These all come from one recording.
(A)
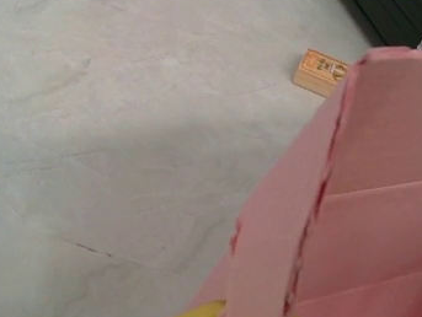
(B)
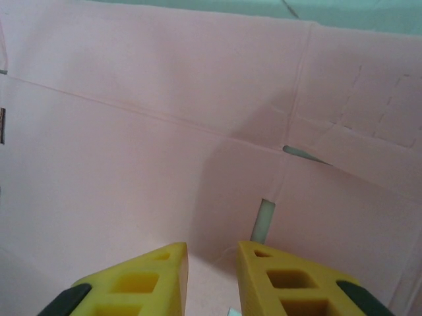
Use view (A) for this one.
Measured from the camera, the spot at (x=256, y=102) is 31.9 cm away.
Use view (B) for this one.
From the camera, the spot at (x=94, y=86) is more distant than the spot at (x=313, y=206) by 3.1 cm.
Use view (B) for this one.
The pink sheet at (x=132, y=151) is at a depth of 11.1 cm.
